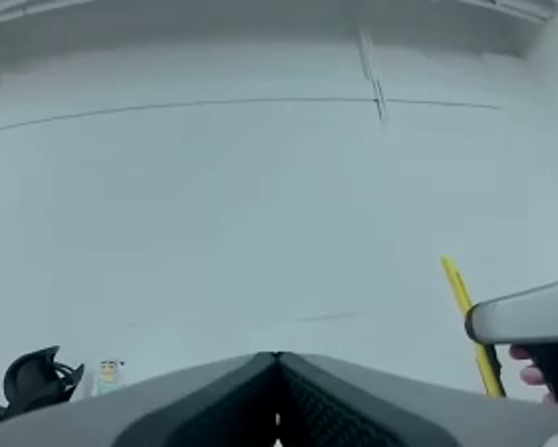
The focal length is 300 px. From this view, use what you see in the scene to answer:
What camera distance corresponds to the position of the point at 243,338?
119.3cm

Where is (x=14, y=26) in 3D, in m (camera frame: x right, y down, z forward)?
(-2.079, -1.523, 1.588)

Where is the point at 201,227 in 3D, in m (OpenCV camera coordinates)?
(-0.342, 0.019, 1.299)

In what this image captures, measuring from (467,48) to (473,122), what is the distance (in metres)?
0.63

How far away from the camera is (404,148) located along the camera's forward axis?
1.43 meters

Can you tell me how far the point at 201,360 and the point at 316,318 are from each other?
0.51 m

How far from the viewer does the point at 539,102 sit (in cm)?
158.1

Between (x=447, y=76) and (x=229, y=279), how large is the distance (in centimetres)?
170.9

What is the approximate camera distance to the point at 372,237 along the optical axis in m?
1.31

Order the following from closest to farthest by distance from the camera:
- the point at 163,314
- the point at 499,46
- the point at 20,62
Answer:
the point at 163,314
the point at 20,62
the point at 499,46

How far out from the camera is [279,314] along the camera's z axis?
4.007 feet

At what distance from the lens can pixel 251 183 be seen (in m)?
1.35

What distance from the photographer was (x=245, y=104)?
1.46 meters

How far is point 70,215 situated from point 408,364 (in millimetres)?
1697

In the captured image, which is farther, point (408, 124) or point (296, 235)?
point (408, 124)

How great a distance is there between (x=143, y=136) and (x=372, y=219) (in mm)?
1188

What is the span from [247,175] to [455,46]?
1660mm

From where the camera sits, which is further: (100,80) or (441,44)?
(441,44)

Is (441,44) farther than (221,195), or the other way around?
(441,44)

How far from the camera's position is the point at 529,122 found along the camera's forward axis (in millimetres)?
1534

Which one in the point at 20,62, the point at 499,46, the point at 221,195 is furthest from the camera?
the point at 499,46

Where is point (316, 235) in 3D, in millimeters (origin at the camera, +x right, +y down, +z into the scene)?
(166, 53, 1308)

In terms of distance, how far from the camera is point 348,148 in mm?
1419
